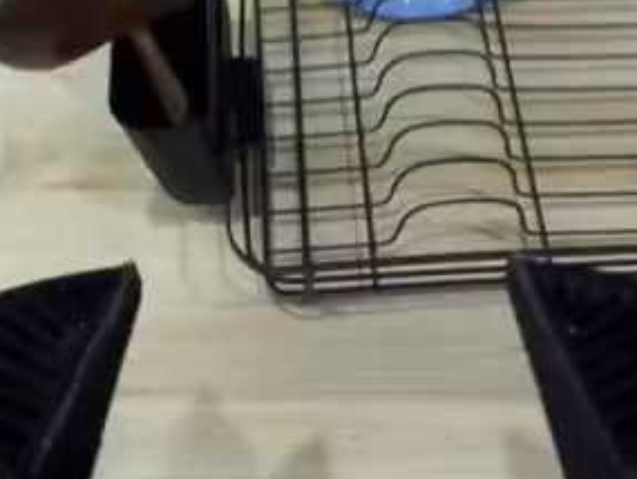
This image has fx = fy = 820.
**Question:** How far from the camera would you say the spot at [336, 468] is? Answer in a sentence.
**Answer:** The range from the camera to the spot at [336, 468] is 465 mm.

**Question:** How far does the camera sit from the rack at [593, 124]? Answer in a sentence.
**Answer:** The camera sees the rack at [593, 124] at a depth of 558 mm.

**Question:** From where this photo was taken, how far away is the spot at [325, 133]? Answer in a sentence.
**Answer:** From the viewpoint of this photo, the spot at [325, 133] is 549 mm away.

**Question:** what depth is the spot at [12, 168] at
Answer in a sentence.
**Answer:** The camera's distance to the spot at [12, 168] comes out to 538 mm.

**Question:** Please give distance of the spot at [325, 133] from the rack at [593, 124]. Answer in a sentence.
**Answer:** The spot at [325, 133] and the rack at [593, 124] are 184 mm apart.

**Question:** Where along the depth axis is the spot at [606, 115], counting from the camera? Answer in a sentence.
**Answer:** From the viewpoint of this photo, the spot at [606, 115] is 562 mm away.

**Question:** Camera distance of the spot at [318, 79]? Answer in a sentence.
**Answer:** The range from the camera to the spot at [318, 79] is 566 mm.

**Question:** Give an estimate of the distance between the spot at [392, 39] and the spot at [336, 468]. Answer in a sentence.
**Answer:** Measured point to point, the spot at [392, 39] and the spot at [336, 468] are 301 mm apart.

